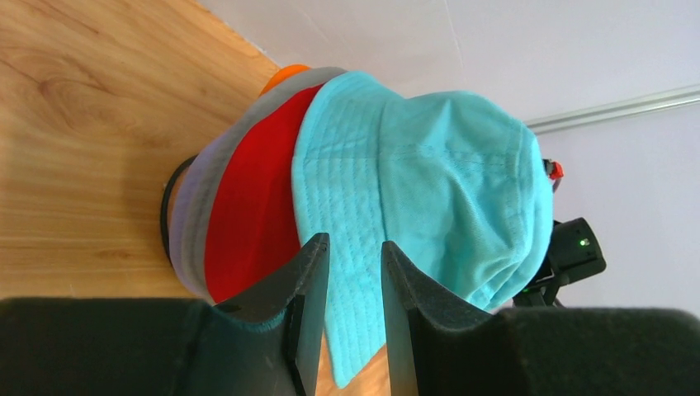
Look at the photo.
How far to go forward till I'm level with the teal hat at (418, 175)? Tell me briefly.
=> About 5.6 cm along the axis.
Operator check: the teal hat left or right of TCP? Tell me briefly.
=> Going by the photo, right.
